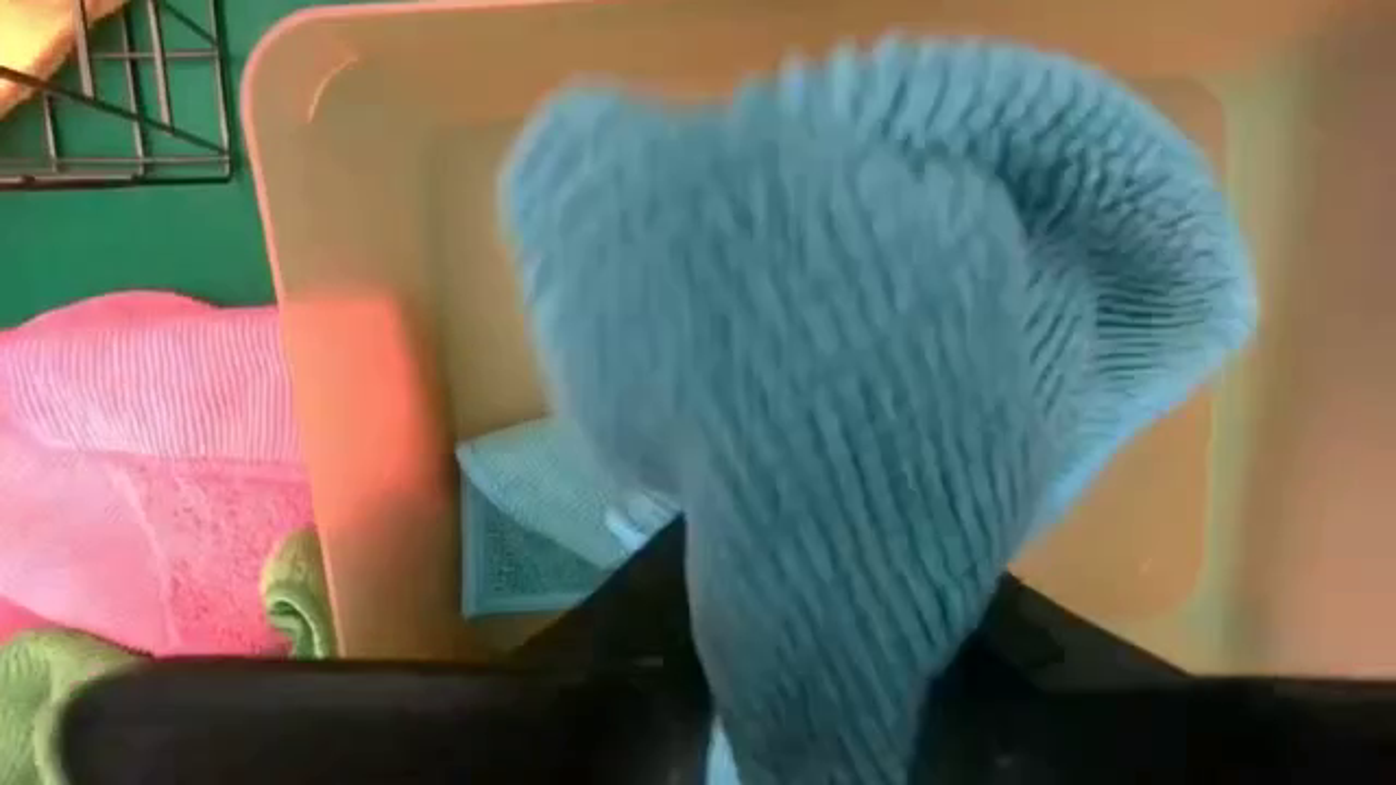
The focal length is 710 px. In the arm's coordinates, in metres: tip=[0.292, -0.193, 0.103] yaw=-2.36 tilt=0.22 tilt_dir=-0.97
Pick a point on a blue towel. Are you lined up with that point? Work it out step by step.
Blue towel: pixel (875, 373)
Where the gripper would land: (769, 522)
Gap right in the image ~ 0.006 m
Gap up in the image ~ 0.027 m
Image right, in the arm's axes = (cos(yaw), sin(yaw)) = (cos(-2.36), sin(-2.36)) = (-0.710, -0.704)
Image up, in the arm's axes = (-sin(yaw), cos(yaw)) = (0.704, -0.710)
Move = gap right * image right + gap up * image up = 0.006 * (-0.710, -0.704) + 0.027 * (0.704, -0.710) = (0.015, -0.023) m
Target = tip + move = (0.292, -0.193) + (0.015, -0.023) = (0.307, -0.216) m
Length of the move = sqrt(0.015**2 + (-0.023)**2) = 0.027 m
Lined up (within 0.02 m)? 0.027 >= 0.02, so no
